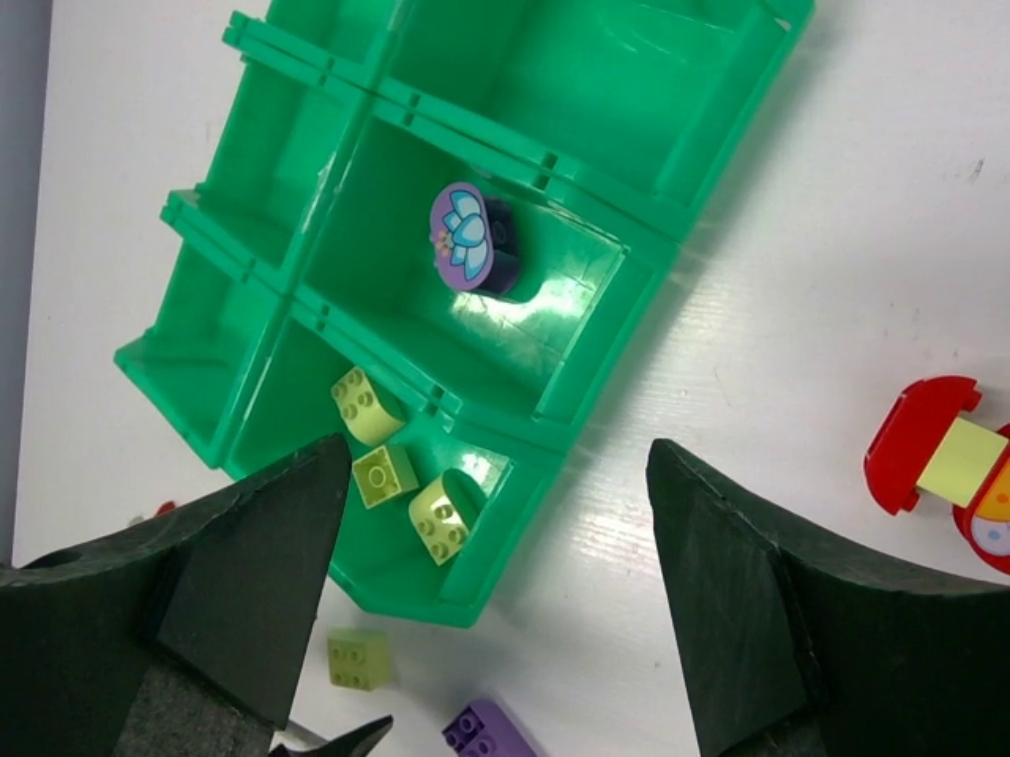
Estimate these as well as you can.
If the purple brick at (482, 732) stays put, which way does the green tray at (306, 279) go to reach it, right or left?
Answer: Right
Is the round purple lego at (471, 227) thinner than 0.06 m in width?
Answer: Yep
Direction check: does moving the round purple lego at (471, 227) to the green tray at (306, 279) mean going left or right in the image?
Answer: Left
